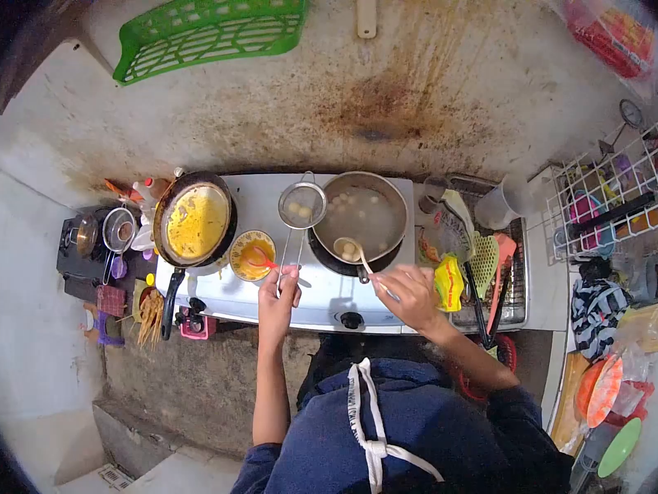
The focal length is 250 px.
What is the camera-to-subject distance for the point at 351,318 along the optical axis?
0.581m

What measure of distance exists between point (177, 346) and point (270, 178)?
1256 mm

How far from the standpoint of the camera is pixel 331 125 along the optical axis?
521mm

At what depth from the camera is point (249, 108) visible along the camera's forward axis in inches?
18.41

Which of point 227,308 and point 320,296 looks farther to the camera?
point 227,308

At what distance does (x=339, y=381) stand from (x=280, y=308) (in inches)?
6.66

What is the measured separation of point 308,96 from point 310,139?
0.478 feet

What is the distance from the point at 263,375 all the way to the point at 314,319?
0.286m

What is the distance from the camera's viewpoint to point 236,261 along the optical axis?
0.556 m

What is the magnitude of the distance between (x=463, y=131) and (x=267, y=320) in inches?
21.43

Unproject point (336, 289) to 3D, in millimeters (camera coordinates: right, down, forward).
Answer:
(16, 98, 574)

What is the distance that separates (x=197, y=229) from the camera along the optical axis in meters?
0.605

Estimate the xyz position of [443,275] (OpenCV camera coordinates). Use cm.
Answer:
(24.7, 6.1, 50.3)

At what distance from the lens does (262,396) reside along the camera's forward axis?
1.043 ft

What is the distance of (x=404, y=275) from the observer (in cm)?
34.1

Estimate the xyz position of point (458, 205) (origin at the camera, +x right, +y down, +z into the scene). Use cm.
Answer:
(25.5, -8.4, 44.9)

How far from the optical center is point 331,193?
0.587 m

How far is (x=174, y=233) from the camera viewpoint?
0.601 meters

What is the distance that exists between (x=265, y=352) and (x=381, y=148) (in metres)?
0.524

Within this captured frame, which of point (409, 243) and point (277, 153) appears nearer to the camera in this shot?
point (409, 243)

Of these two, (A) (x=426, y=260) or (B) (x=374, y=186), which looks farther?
(A) (x=426, y=260)
